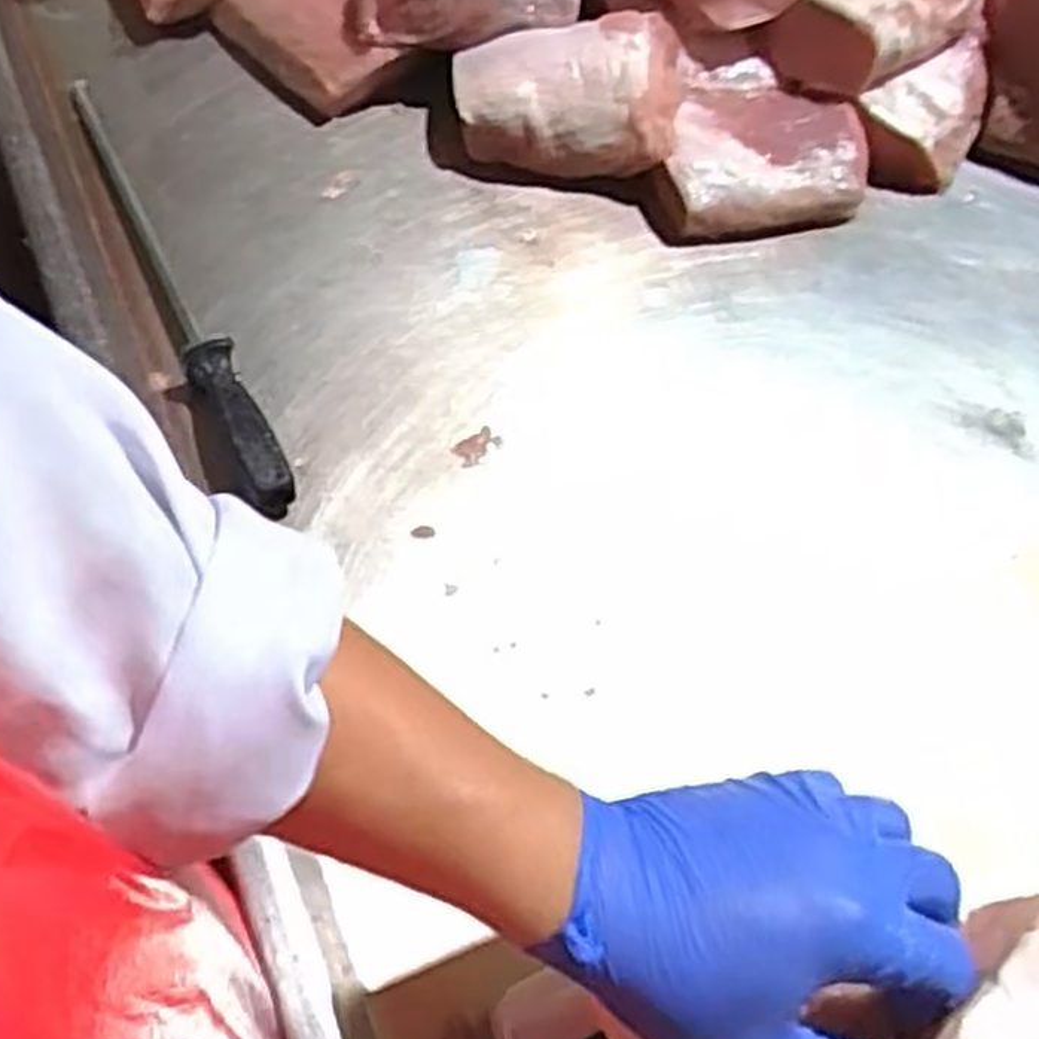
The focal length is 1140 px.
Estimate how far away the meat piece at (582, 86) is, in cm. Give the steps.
Endpoints: (451, 92), (684, 92)
Actual span ≈ 17.7 cm
Apparent span = 684 − 451 = 233 px
Distance from the camera = focal length × actual span ÷ apparent span = 1140 × 17.7 ÷ 233 = 86.6 cm
